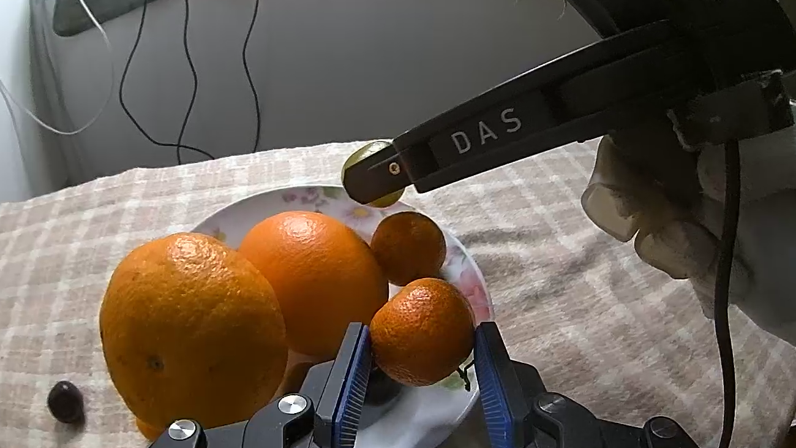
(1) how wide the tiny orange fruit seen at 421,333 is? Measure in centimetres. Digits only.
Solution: 3.4
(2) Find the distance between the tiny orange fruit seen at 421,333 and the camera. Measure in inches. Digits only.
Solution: 4.3
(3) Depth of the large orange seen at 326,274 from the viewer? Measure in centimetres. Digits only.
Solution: 14.7
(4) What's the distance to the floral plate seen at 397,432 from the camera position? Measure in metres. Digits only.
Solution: 0.139
